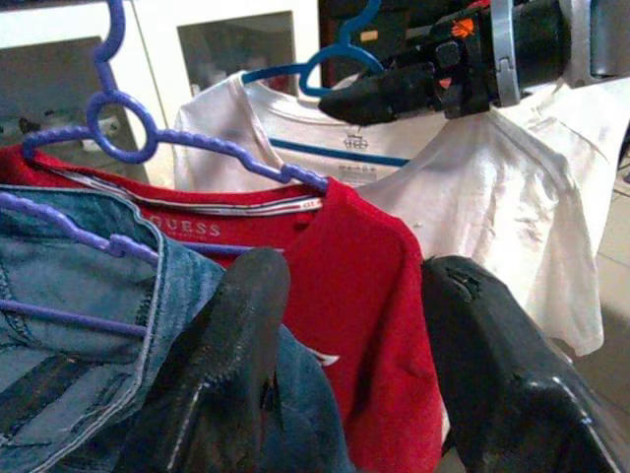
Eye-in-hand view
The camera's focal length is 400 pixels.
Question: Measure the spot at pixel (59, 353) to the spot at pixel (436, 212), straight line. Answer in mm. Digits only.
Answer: 287

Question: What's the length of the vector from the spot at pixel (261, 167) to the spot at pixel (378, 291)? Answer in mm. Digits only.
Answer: 105

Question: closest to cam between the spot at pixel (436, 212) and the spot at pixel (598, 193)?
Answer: spot at pixel (436, 212)

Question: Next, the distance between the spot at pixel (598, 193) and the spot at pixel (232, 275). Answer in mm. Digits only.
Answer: 441

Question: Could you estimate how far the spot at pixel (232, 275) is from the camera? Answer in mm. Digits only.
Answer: 83

